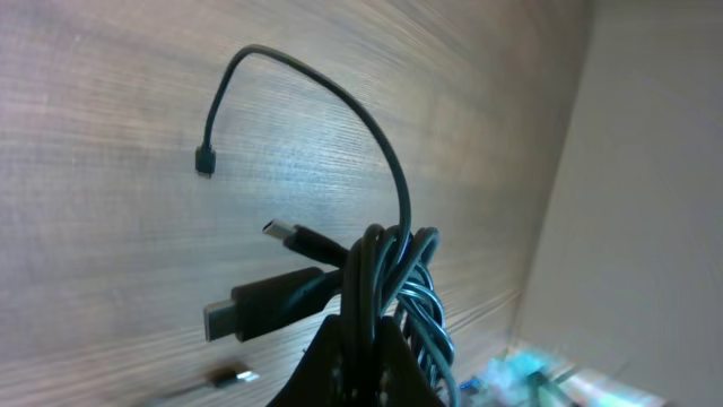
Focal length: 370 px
Q: I want to know how far pixel (550,245) is from the camera. Use a full sentence.
A: The distance from the camera to pixel (550,245) is 85.4 centimeters.
Q: I want to know how far pixel (632,235) is from the camera. Use a full sentence.
A: The distance from the camera to pixel (632,235) is 75.3 centimeters.
Q: I want to know how far pixel (685,113) is from the camera. Use a full sentence.
A: The distance from the camera to pixel (685,113) is 70.6 centimeters.
Q: I want to know how far pixel (315,115) is from the camera. Use a full sentence.
A: The distance from the camera to pixel (315,115) is 29.9 centimeters.
Q: I want to know how far pixel (428,216) is from the camera. Use a full sentence.
A: The distance from the camera to pixel (428,216) is 46.8 centimeters.
Q: I want to know how far pixel (404,114) is from the camera. Use a full sentence.
A: The distance from the camera to pixel (404,114) is 38.3 centimeters.
Q: What's the distance between pixel (428,216) and pixel (203,271)? Use a full sentence.
A: The estimated distance from pixel (203,271) to pixel (428,216) is 28.9 centimeters.
